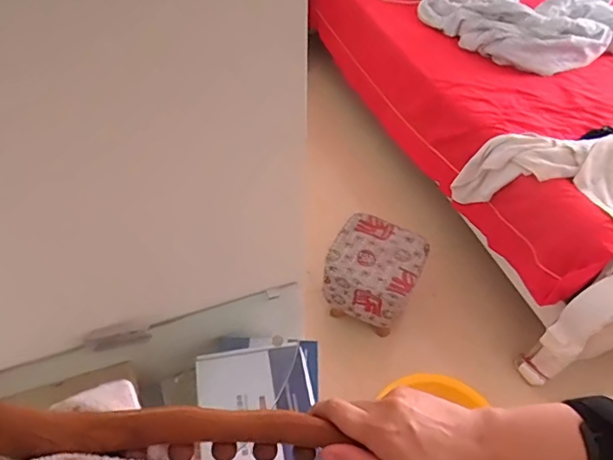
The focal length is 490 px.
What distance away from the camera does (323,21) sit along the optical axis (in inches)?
91.23

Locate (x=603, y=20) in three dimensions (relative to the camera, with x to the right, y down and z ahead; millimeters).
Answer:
(1160, -819, 1894)

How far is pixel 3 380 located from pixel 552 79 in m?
1.878

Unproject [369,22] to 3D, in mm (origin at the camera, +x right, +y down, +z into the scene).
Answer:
(260, -863, 2012)

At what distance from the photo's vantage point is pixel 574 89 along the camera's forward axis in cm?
172.0

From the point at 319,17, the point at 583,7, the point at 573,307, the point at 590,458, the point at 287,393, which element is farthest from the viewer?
the point at 319,17

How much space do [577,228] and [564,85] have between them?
76.4 cm

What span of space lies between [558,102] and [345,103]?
825mm

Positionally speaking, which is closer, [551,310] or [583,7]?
[551,310]

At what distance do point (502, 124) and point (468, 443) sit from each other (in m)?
1.332

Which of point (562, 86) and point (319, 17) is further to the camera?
point (319, 17)

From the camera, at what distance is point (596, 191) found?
1.299 meters

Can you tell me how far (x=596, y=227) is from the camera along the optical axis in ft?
4.001

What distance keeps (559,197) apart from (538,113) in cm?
43.5

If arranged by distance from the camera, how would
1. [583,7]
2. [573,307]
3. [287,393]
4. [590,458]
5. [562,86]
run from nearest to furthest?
[590,458]
[287,393]
[573,307]
[562,86]
[583,7]

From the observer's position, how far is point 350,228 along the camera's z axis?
1.478 m

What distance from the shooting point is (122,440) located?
328 mm

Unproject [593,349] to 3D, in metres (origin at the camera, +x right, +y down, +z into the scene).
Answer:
(0.879, 0.367, 1.487)

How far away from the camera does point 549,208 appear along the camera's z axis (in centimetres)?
128.6

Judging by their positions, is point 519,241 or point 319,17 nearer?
point 519,241

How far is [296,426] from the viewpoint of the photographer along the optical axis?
0.366 metres

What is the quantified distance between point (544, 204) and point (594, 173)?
172 mm

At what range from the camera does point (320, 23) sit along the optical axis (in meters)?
2.344
